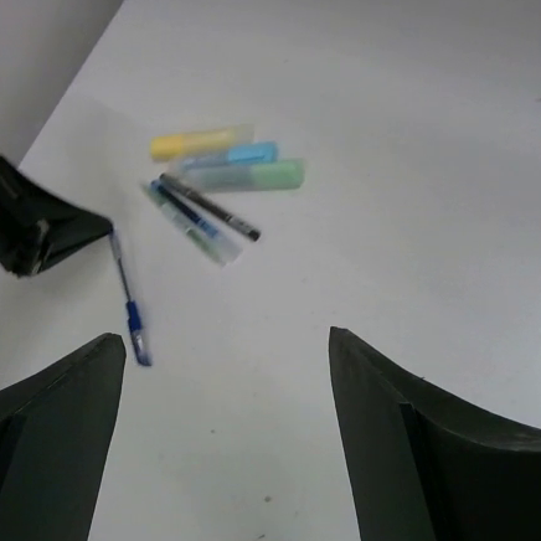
Q: Counting pixel columns from the left edge, does the blue-capped highlighter @ x=263, y=152 sit in a higher-numbered column than the green pen @ x=173, y=214?
A: Yes.
Q: If the image is cropped to the columns between its right edge and the blue-capped highlighter @ x=263, y=152's center, is the green pen @ x=173, y=214's center inside the crop?
A: No.
